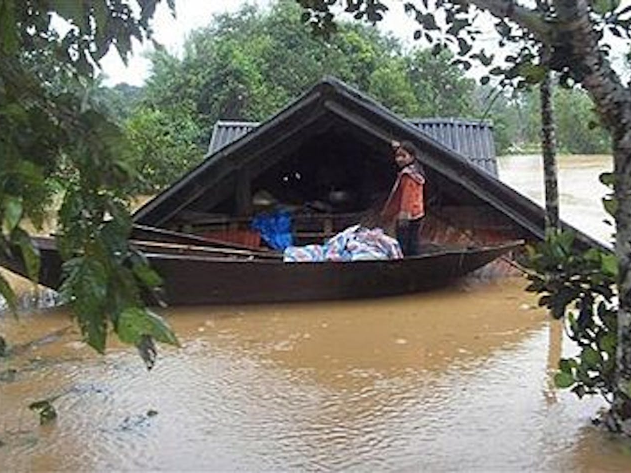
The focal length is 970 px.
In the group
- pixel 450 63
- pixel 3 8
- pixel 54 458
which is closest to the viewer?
pixel 3 8

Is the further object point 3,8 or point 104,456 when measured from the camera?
point 104,456

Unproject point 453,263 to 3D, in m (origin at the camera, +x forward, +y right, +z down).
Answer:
(10.55, 1.50, 0.29)

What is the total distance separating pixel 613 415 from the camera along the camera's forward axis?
5.22m

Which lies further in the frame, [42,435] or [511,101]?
[511,101]

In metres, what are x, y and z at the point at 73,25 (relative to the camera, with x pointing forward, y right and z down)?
(2.23, -0.56, -0.49)

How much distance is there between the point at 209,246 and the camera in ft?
36.0

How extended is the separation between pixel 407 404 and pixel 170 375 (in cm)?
183

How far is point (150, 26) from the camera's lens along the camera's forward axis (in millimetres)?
3280

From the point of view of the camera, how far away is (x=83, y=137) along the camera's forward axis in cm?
273

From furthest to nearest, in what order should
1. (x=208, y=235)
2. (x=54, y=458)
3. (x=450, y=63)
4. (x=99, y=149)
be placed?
(x=208, y=235)
(x=450, y=63)
(x=54, y=458)
(x=99, y=149)

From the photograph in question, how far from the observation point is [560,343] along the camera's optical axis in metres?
8.12

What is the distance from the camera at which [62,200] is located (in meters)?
2.70

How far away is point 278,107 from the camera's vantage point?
1037 inches

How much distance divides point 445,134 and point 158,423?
27.6 feet

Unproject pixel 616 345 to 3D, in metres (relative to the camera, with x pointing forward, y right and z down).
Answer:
(5.18, 1.60, 0.58)

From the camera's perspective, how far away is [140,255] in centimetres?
284

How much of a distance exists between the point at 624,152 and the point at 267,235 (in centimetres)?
801

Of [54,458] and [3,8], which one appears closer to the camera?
[3,8]

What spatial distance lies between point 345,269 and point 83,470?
16.9 ft

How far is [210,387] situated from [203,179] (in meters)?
5.12

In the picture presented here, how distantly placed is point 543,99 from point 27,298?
5.71 meters

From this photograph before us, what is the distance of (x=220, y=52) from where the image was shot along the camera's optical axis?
26.7 m
